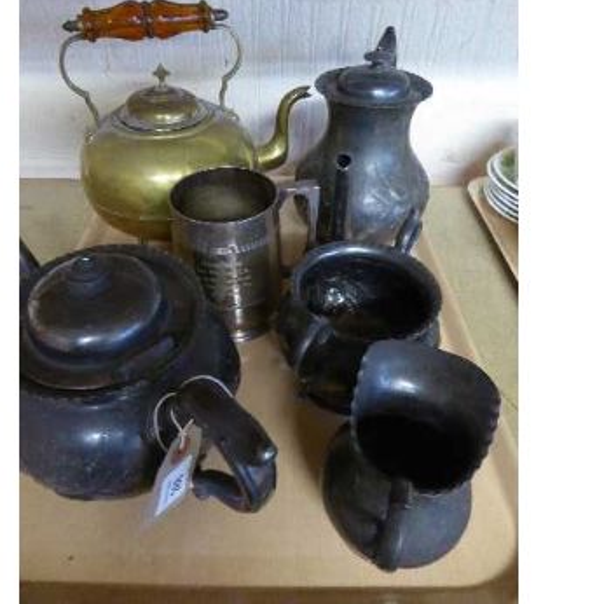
**Estimate the physical length of the pewter coffee pot from the picture.
[A] 21cm
[B] 156cm
[C] 80cm
[D] 41cm**
A

**distance camera the pewter coffee pot
[A] 51cm
[B] 86cm**
B

**Give the depth of the dark pewter teapot @ (128, 377) relative to the camera.
[A] 63cm
[B] 244cm
[C] 124cm
[D] 32cm**
A

**How broad is the brass kettle?
[A] 23cm
[B] 45cm
[C] 16cm
[D] 32cm**
A

**Measure the width of the dark pewter teapot @ (128, 377) from the image.
[A] 12cm
[B] 25cm**
B

